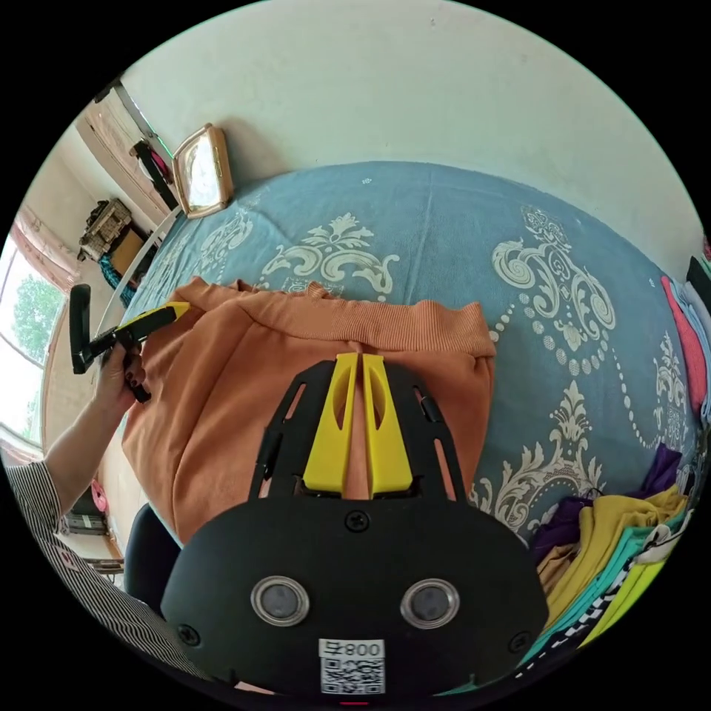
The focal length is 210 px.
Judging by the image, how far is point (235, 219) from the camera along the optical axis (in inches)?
21.04

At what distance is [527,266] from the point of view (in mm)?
259

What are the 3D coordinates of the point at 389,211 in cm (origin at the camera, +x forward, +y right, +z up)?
(35.9, 6.5, 30.6)

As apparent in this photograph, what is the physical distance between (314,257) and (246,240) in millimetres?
271

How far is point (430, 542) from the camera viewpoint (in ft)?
0.129

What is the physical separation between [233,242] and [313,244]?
1.004 feet

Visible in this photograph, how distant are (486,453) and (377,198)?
0.518 meters

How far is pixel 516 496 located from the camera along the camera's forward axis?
0.169 m

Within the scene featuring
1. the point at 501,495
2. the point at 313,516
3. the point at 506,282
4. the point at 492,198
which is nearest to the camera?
the point at 313,516

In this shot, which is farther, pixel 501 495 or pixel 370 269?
pixel 370 269

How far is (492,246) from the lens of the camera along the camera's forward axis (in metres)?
0.285

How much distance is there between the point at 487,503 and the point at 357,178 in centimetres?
72.0

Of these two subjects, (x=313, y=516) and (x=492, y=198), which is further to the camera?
(x=492, y=198)

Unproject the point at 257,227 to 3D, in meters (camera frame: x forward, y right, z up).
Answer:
(0.464, -0.280, 0.370)

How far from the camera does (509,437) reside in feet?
0.642

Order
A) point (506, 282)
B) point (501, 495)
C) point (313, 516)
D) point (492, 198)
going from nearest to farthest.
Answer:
point (313, 516)
point (501, 495)
point (506, 282)
point (492, 198)

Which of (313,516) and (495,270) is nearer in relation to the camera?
(313,516)

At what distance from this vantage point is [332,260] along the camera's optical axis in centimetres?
34.7

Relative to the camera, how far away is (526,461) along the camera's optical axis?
179 mm

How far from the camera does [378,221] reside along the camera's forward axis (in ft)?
1.169

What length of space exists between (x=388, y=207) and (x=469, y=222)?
0.551 ft

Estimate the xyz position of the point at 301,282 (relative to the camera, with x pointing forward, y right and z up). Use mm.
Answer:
(348, -103, 140)

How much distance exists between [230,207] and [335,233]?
0.623 m
